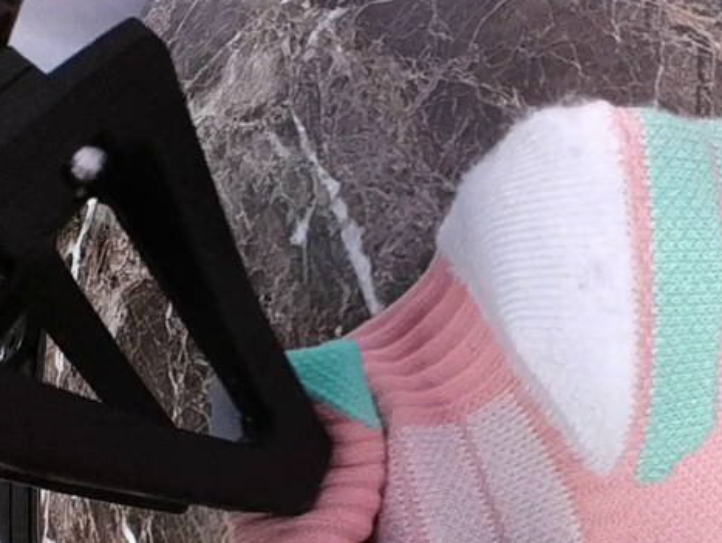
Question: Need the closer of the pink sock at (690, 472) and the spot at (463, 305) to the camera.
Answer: pink sock at (690, 472)

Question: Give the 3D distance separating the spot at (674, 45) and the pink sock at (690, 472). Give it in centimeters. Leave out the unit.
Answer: 8.9

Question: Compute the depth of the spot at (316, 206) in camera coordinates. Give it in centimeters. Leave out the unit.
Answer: 14.8

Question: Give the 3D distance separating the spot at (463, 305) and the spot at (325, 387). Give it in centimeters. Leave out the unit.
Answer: 3.0

